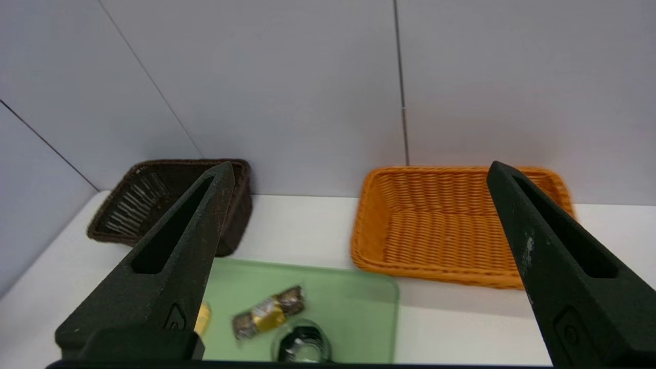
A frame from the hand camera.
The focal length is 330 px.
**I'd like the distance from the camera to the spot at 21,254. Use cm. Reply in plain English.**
Estimated at 72.1 centimetres.

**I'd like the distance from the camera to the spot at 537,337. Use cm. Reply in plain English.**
Estimated at 42.7 centimetres.

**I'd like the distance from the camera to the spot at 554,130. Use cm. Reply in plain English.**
Estimated at 46.5 centimetres.

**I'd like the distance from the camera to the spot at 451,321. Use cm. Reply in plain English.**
Estimated at 46.2 centimetres.

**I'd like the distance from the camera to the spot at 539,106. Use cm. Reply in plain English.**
Estimated at 44.4 centimetres.

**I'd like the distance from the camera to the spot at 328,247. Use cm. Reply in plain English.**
Estimated at 59.4 centimetres.

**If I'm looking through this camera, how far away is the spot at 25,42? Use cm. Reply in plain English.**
I'd say 55.6 centimetres.

